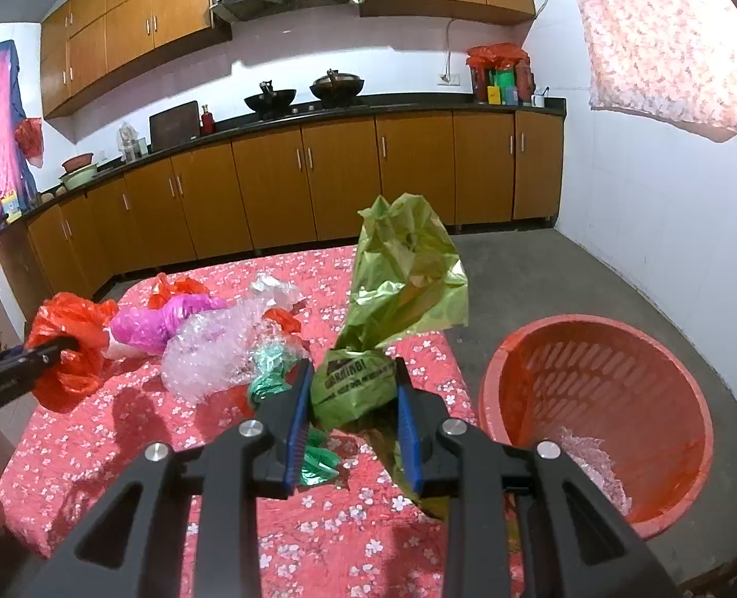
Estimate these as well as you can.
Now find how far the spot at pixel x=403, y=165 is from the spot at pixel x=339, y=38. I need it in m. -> 1.06 meters
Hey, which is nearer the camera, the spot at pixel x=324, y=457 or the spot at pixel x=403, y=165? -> The spot at pixel x=324, y=457
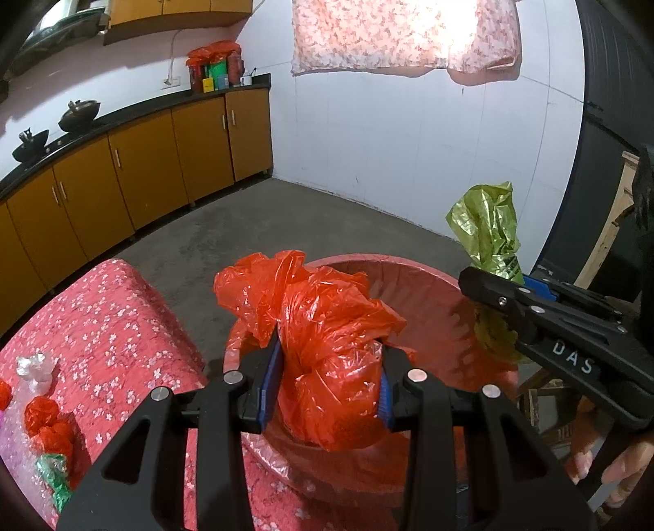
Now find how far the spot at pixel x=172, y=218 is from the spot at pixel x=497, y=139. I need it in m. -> 1.91 meters
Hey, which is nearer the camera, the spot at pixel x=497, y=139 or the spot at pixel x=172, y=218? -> The spot at pixel x=497, y=139
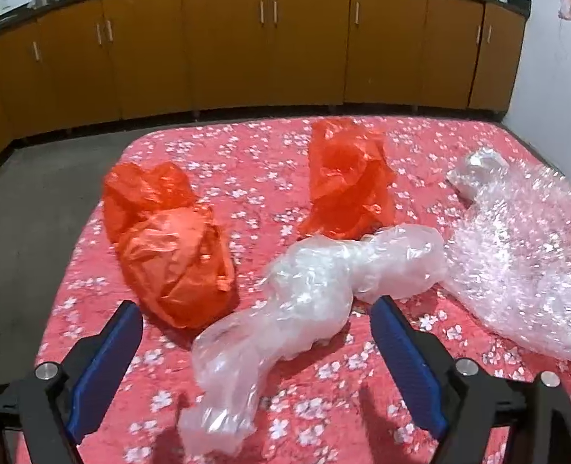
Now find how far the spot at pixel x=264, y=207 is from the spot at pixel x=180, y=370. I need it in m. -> 0.14 meters
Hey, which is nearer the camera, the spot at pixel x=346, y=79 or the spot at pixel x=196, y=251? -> The spot at pixel x=196, y=251
